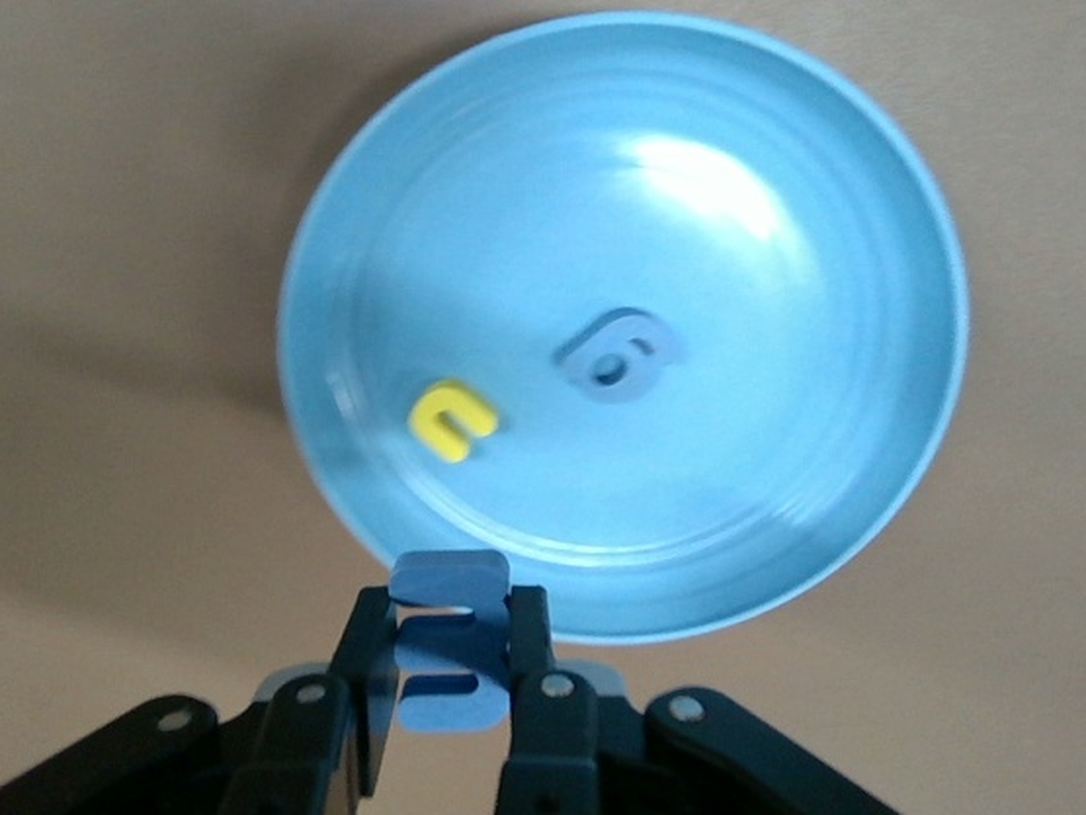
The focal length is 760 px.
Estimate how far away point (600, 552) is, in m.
0.26
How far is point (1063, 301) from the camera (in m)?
0.23
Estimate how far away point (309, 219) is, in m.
0.21
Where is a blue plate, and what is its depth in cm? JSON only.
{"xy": [622, 327], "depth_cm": 23.1}
